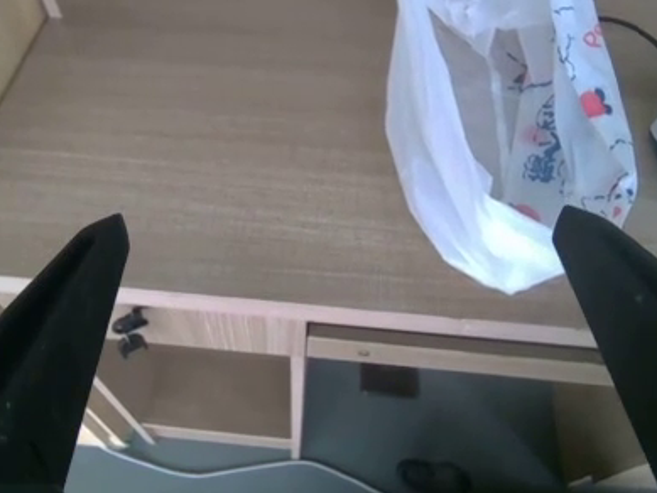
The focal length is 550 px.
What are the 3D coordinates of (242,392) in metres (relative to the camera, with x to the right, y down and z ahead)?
(-0.154, 0.263, 0.986)

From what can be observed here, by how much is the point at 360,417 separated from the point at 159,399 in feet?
1.288

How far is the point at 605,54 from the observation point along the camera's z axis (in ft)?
1.646

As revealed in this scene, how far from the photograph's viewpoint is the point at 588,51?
1.644 feet

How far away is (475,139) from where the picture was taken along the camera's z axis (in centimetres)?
53.7

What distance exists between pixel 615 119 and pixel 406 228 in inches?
7.40

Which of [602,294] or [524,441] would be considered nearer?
[602,294]

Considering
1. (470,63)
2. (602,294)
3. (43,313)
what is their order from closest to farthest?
(43,313), (602,294), (470,63)

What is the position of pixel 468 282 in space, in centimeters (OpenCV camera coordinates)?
(11.1, 3.0, 45.2)

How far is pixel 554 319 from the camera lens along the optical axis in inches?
17.35

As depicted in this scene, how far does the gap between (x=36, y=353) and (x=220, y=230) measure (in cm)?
37.9

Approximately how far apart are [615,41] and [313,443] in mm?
821

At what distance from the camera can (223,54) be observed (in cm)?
58.9

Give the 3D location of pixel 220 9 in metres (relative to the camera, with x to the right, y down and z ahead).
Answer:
(-0.123, -0.271, 0.632)

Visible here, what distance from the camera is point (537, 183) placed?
500 mm

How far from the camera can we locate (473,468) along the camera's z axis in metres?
1.071

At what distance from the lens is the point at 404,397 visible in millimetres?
1135

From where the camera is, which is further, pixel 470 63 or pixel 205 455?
pixel 205 455

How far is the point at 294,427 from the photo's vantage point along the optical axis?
0.865 meters

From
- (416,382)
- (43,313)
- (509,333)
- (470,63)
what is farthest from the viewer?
(416,382)

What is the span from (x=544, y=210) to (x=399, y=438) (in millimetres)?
729

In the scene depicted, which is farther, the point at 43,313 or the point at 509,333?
the point at 509,333

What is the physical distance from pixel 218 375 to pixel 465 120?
0.663 meters
